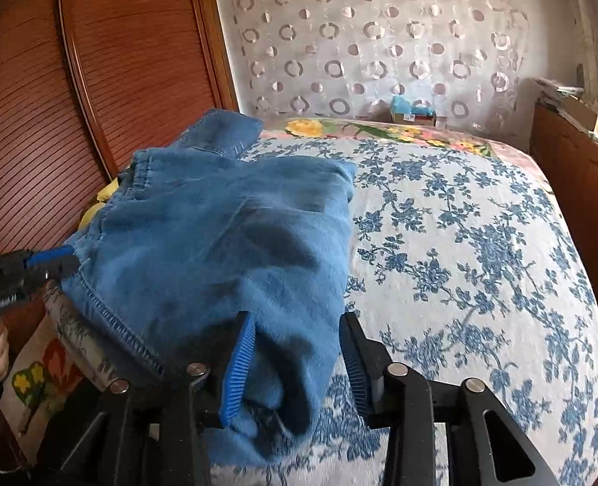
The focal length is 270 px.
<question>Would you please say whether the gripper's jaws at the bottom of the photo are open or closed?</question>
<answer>The gripper's jaws are open, with a clear gap between them.</answer>
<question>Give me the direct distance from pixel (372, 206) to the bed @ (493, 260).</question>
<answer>16.2cm</answer>
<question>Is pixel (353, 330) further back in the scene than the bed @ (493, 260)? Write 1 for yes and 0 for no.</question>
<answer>0</answer>
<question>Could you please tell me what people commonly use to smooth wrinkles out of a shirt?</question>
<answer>A clothes iron</answer>
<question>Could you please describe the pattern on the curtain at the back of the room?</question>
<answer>The curtain has a pattern of rings and round spots on a pale background.</answer>
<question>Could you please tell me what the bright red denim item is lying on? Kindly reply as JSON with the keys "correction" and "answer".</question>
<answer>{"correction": "The denim item is blue, not bright red.", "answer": "It is lying on a bed."}</answer>
